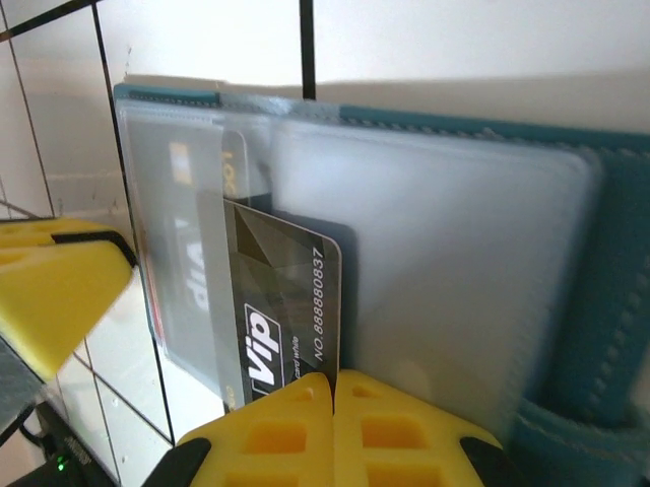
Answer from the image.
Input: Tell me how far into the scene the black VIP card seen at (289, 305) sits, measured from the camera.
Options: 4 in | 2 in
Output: 4 in
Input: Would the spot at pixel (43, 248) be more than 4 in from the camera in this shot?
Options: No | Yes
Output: Yes
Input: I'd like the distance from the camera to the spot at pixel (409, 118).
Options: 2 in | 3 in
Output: 3 in
